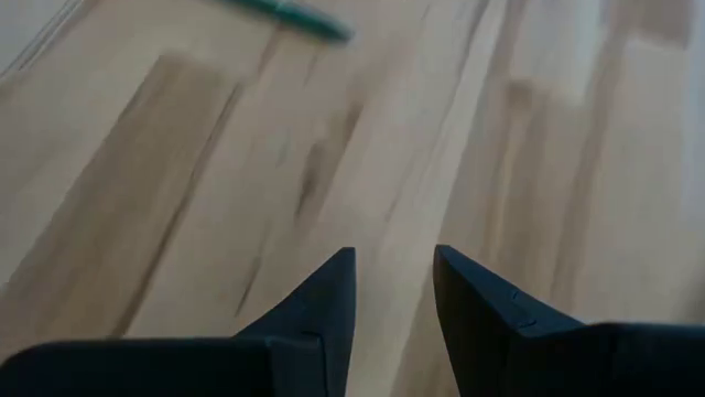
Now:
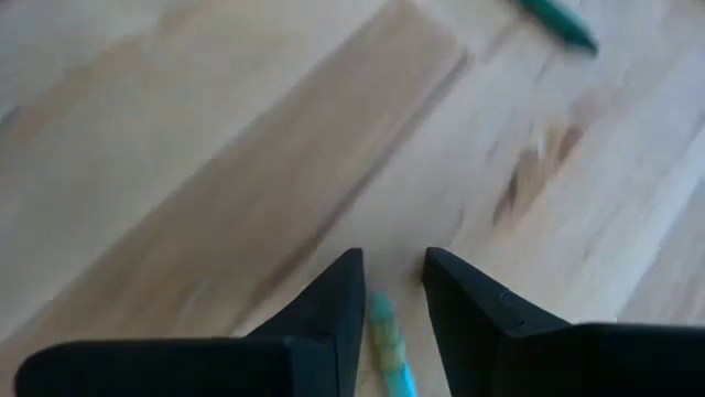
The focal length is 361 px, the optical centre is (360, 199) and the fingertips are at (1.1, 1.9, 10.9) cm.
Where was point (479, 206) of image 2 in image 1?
[282, 210]
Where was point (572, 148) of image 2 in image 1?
[356, 123]
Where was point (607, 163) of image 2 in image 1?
[386, 127]
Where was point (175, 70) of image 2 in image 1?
out of view
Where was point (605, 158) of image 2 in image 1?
[383, 123]
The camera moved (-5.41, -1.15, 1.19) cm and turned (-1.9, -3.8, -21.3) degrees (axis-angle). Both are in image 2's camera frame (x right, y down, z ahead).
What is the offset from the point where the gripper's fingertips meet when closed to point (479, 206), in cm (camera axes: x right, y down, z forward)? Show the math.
Same point in image 1: (282, 210)
Lens distortion: small
Corrected for the turn = (282, 210) rotated by (1.9, 3.8, 21.3) degrees = (310, 174)
Shift in x = 310 - 479 = -169 px
Pixels from centre = 310 - 360 = -50 px
Depth = (focal length * move right - pixels from centre * move ahead) / shift = (361 * (-5.41) - (-50) * 1.19) / (-169) = (-1953.01 - (-59.5)) / (-169) = -1893.51 / (-169) = 11.2 cm
Right of the camera = (x - centre x) * depth / focal length = (479 - 360) * 11.2 / 361 = 3.7 cm
Down from the camera = (y - centre y) * depth / focal length = (206 - 199) * 11.2 / 361 = 0.2 cm
Offset = (right, down, depth) - fingertips = (3.7, 0.2, 11.2) - (1.1, 1.9, 10.9) = (2.6, -1.7, 0.3) cm
Between the fingers? maybe
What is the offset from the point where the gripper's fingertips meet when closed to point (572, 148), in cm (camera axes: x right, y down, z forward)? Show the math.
Same point in image 1: (356, 123)
Lens distortion: small
Corrected for the turn = (356, 123) rotated by (1.9, 3.8, 21.3) degrees = (410, 119)
Shift in x = 410 - 572 = -162 px
Pixels from centre = 410 - 360 = 50 px
Depth = (focal length * move right - pixels from centre * move ahead) / shift = (361 * (-5.41) - 50 * 1.19) / (-162) = (-1953.01 - 59.5) / (-162) = -2012.51 / (-162) = 12.4 cm
Right of the camera = (x - centre x) * depth / focal length = (572 - 360) * 12.4 / 361 = 7.3 cm
Down from the camera = (y - centre y) * depth / focal length = (148 - 199) * 12.4 / 361 = -1.8 cm
Offset = (right, down, depth) - fingertips = (7.3, -1.8, 12.4) - (1.1, 1.9, 10.9) = (6.2, -3.7, 1.5) cm
Between the fingers? no
